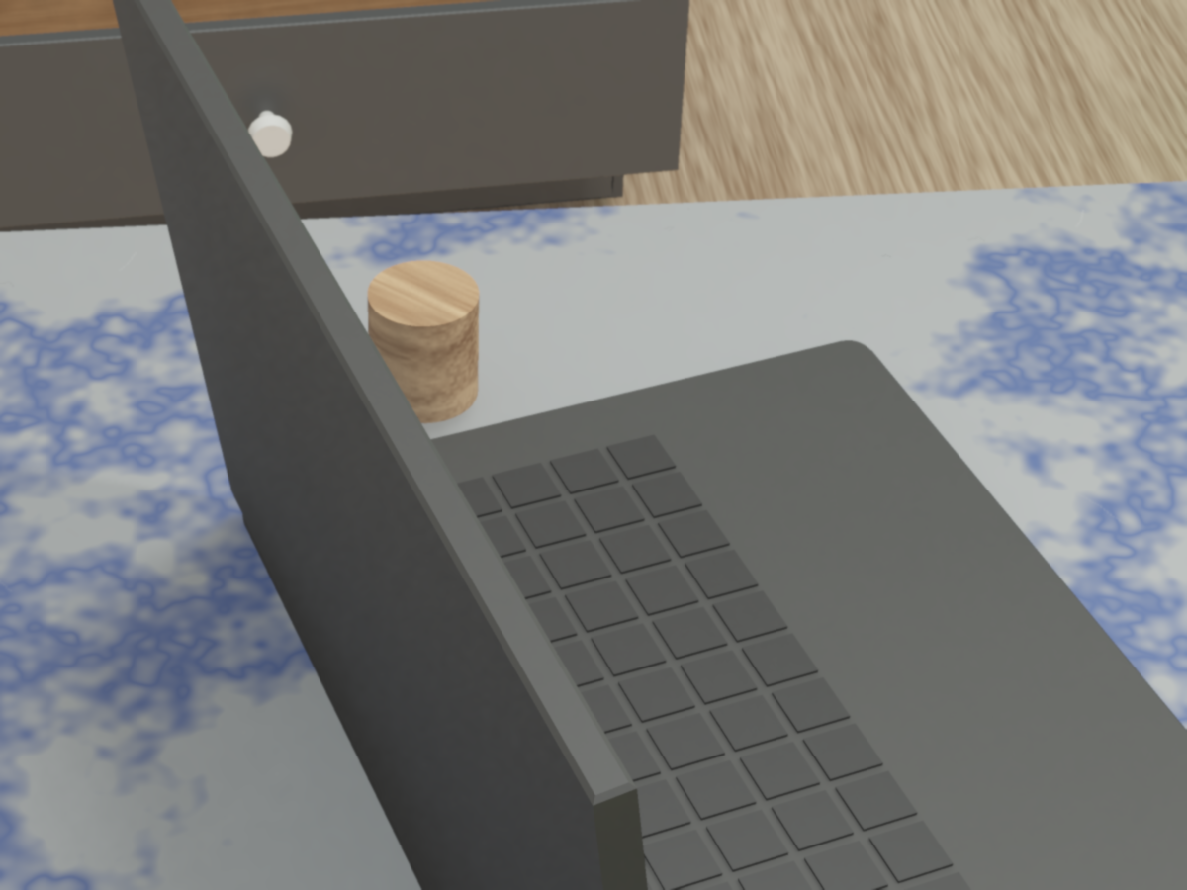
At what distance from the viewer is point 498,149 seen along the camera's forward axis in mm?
1695

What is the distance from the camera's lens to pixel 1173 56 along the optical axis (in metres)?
2.19

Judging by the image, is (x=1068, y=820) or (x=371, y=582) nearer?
(x=371, y=582)

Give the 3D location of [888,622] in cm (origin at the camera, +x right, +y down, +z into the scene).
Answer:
(8.4, 5.1, 72.7)

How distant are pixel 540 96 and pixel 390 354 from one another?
905 millimetres

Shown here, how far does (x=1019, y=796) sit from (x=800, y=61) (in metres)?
1.54

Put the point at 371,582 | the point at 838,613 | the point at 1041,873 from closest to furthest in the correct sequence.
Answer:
1. the point at 371,582
2. the point at 1041,873
3. the point at 838,613

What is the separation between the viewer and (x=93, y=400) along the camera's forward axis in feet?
2.66

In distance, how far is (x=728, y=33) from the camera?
2189 mm

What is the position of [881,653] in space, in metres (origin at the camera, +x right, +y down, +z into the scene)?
(0.081, 0.059, 0.717)

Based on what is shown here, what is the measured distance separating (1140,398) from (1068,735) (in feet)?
0.57

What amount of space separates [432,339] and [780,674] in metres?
0.16

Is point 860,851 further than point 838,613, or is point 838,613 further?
point 838,613

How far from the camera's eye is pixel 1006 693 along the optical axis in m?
0.71

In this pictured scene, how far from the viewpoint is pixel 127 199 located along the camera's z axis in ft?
5.45

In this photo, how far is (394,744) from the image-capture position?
0.61 m

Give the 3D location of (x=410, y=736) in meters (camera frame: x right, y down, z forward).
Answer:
(-0.042, 0.067, 0.584)

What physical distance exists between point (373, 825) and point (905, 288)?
0.988 ft

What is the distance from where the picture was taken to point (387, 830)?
26.59 inches

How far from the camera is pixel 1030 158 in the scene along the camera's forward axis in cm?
205.3

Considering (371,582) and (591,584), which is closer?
(371,582)

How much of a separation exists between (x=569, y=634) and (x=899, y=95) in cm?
146.9

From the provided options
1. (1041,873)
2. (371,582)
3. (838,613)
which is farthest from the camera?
(838,613)
